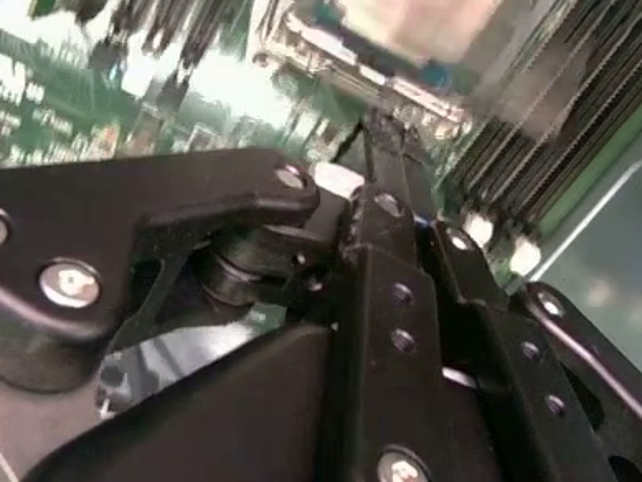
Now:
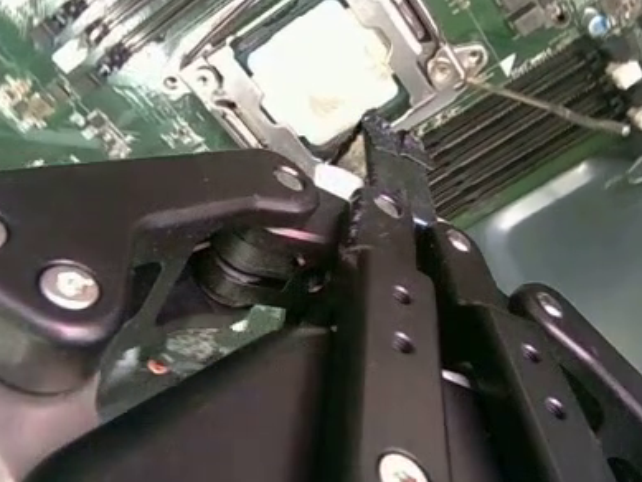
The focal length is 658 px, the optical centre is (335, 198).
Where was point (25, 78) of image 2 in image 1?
[111, 123]
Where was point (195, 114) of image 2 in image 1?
[302, 86]
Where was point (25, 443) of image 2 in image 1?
on the gripper
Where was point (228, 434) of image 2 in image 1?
on the gripper
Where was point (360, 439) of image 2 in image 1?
on the gripper
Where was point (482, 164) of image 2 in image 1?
out of view
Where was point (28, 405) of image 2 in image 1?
on the gripper
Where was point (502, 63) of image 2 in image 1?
out of view
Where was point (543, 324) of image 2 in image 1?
on the gripper
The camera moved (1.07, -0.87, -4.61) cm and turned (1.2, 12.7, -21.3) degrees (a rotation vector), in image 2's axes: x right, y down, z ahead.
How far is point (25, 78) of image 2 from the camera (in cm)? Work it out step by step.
Match in image 1: (111, 123)
Lens distortion: small
Corrected for the turn = (111, 123) rotated by (-1.2, -12.7, 21.3) degrees = (-17, 17)
Disparity in y = 17 - 78 = -61 px
Pixels from centre = 17 - 198 = -181 px
Depth = (focal length * move down - pixels from centre * move ahead) / disparity = (658 * (-0.87) - (-181) * (-4.61)) / (-61) = (-572.46 - 834.41) / (-61) = -1406.87 / (-61) = 23.1 cm
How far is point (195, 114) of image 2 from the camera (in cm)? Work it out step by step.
Match in image 1: (302, 86)
Lens distortion: small
Corrected for the turn = (302, 86) rotated by (-1.2, -12.7, 21.3) degrees = (198, 65)
Disparity in y = 65 - 114 = -49 px
Pixels from centre = 65 - 198 = -133 px
Depth = (focal length * move down - pixels from centre * move ahead) / disparity = (658 * (-0.87) - (-133) * (-4.61)) / (-49) = (-572.46 - 613.13) / (-49) = -1185.59 / (-49) = 24.2 cm
